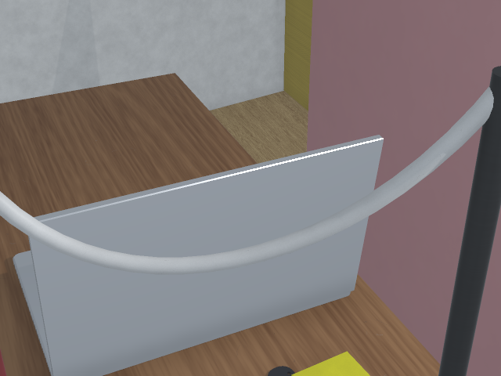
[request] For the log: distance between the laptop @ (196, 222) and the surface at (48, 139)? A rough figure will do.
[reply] Approx. 586 mm.
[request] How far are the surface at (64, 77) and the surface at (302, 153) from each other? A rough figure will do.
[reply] Approx. 2339 mm.
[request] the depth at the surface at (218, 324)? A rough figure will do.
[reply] Approx. 807 mm.
